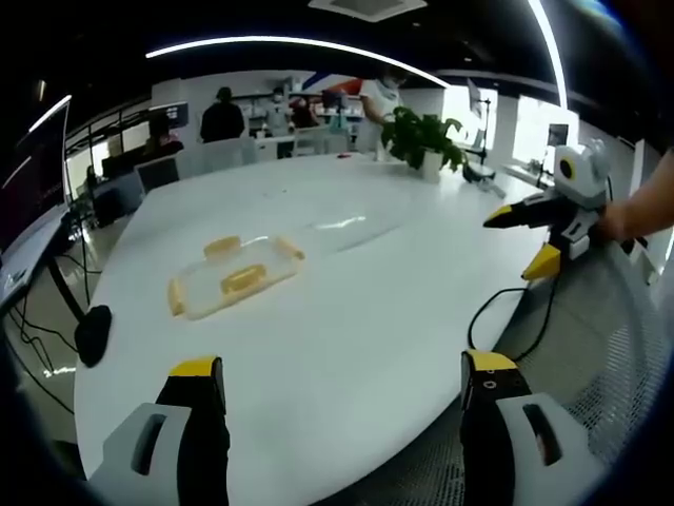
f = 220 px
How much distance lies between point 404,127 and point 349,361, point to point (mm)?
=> 823mm
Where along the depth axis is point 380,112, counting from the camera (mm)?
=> 1470mm
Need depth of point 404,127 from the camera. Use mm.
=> 729mm
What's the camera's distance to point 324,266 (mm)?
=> 316mm
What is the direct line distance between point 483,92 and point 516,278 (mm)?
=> 6185mm
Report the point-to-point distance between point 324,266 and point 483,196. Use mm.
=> 722mm
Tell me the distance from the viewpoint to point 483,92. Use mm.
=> 3632mm
